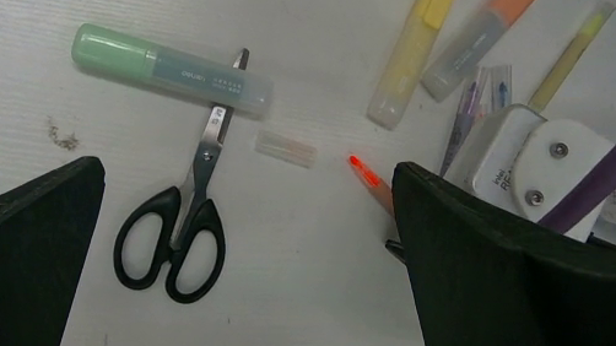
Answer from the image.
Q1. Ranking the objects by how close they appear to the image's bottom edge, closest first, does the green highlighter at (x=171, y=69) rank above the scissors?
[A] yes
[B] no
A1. B

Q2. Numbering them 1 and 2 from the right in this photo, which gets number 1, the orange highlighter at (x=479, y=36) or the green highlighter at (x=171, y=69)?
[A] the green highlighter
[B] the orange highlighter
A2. B

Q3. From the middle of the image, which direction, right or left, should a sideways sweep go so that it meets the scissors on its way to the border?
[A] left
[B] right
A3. A

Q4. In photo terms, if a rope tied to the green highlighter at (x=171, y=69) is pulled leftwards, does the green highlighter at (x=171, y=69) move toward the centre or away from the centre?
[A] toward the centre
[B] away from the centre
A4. B

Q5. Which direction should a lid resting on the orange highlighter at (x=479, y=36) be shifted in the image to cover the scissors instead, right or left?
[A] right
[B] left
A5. B

